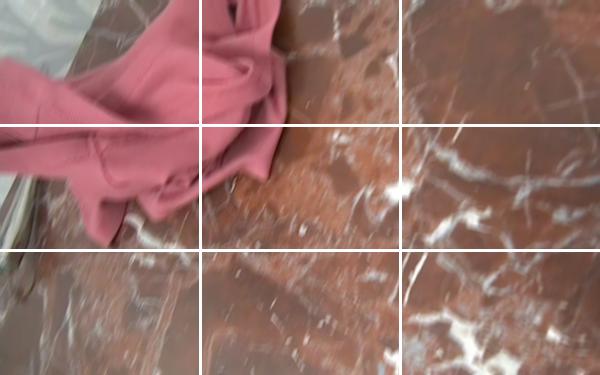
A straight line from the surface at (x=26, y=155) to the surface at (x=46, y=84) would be 5.2 centimeters long.
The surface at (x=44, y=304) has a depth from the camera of 47.8 centimeters.
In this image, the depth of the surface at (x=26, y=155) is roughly 32.6 centimeters.
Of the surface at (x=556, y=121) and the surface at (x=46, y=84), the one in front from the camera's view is the surface at (x=556, y=121).
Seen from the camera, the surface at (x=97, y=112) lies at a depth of 32.1 centimeters.
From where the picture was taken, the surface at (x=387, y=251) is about 28.2 centimeters away.
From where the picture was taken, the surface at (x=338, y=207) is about 31.2 centimeters away.
